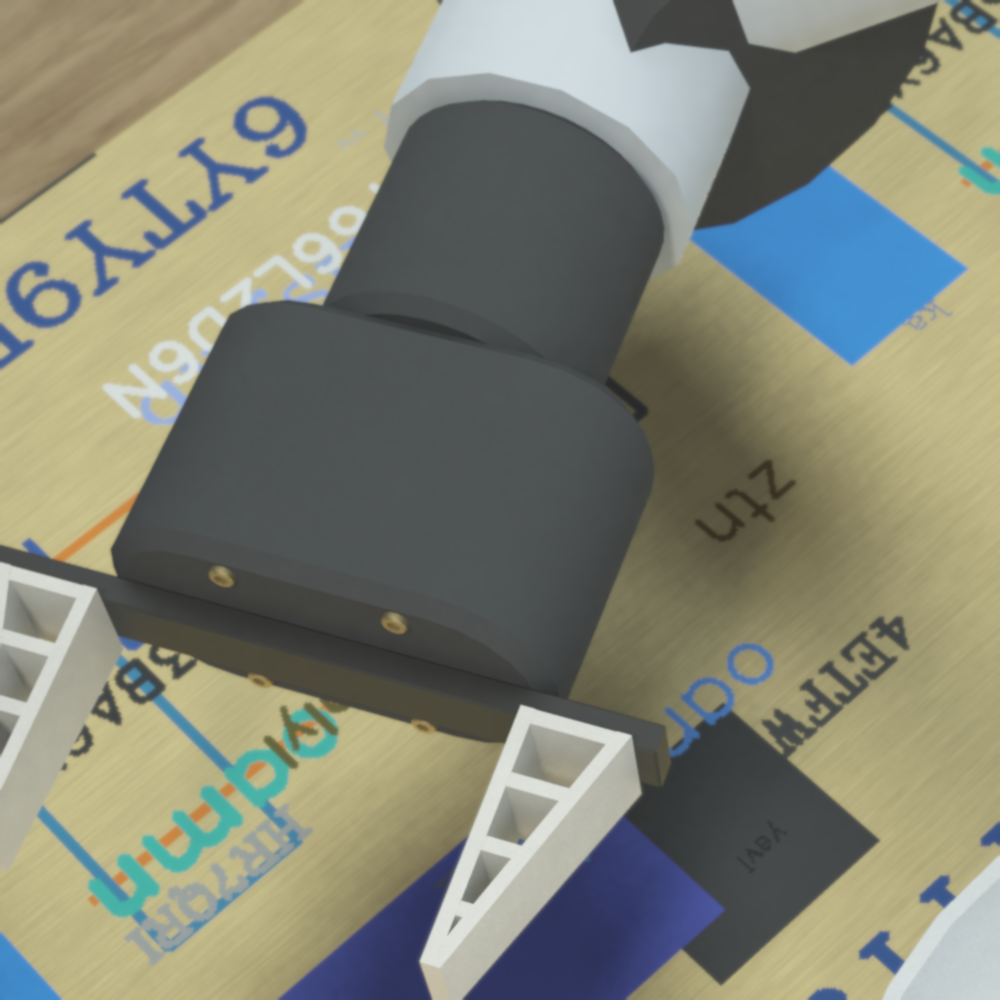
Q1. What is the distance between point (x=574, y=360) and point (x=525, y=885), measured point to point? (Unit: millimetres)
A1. roughly 106 millimeters

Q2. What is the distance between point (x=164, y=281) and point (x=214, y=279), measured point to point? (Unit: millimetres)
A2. roughly 13 millimeters

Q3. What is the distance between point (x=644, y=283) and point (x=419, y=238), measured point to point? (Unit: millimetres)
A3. roughly 52 millimeters

